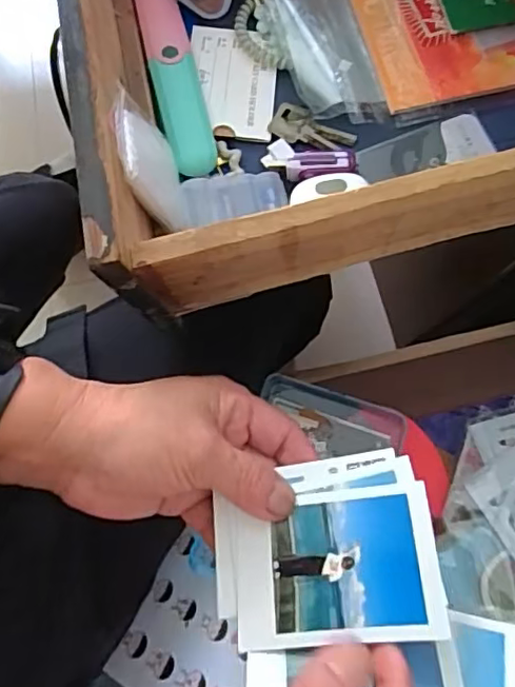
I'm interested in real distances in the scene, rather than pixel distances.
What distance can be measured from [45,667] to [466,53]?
0.42m

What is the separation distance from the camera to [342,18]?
1.224 feet

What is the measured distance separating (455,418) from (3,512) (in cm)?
30.2

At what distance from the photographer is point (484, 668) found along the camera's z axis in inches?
10.67

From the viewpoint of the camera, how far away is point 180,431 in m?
0.27

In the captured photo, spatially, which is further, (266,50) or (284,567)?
(266,50)

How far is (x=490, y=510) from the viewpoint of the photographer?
0.43 meters

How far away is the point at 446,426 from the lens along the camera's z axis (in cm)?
45.5

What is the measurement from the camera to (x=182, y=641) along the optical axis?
42.2 cm

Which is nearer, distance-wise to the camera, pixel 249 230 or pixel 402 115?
pixel 249 230

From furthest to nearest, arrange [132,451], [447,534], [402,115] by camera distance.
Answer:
[447,534]
[402,115]
[132,451]

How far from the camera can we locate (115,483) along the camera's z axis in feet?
0.88

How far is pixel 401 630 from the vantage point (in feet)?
0.86

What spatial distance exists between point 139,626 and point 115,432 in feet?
0.72

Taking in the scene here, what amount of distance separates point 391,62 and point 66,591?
0.36 meters

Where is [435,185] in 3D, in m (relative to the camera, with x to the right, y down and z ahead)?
(0.085, -0.076, 0.270)

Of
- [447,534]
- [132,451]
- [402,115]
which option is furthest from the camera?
[447,534]

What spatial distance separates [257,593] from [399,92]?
293 millimetres

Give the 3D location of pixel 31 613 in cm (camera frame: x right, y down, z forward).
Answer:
(-11.0, 12.7, 33.6)

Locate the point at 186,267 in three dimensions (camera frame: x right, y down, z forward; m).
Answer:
(-0.034, -0.040, 0.292)

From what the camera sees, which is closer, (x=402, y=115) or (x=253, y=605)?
(x=253, y=605)

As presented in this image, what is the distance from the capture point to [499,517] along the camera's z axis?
0.43 meters

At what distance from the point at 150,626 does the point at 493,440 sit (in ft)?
0.86
